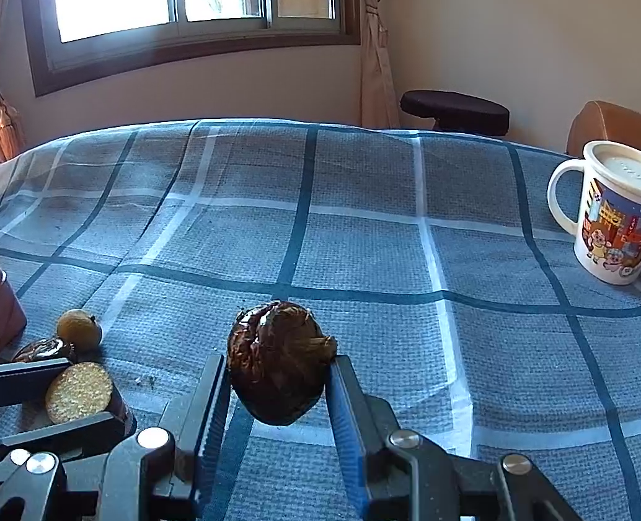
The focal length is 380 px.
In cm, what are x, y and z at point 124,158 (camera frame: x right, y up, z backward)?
(-21.2, 11.4, -36.7)

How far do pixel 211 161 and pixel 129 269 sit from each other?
15.0cm

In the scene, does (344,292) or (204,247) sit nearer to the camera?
(344,292)

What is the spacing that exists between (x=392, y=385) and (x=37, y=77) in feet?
4.057

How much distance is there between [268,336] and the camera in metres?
0.109

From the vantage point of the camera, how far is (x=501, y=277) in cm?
26.0

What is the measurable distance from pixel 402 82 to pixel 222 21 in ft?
4.404

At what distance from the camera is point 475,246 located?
0.295 meters

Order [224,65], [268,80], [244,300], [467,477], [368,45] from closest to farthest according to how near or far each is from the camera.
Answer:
[467,477]
[244,300]
[224,65]
[268,80]
[368,45]

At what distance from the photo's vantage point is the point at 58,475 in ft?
0.184

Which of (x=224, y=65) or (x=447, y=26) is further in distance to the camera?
(x=447, y=26)

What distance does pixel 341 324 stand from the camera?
0.221 m

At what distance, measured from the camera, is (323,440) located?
0.156 metres

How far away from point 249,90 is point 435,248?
1.510 metres

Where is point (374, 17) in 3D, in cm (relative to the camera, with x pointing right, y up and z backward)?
(36.3, 145.3, -193.5)

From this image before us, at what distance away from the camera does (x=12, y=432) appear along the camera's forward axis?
134mm

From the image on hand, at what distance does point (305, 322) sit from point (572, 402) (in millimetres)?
165

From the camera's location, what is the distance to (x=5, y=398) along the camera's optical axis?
110 mm

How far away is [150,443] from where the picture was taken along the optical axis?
0.070 metres

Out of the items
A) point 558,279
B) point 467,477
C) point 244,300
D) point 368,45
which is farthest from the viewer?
point 368,45

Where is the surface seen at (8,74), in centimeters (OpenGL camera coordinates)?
(-87.5, 55.6, -72.1)

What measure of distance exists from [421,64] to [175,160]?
7.464ft

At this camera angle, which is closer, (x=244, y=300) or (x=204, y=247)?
(x=244, y=300)
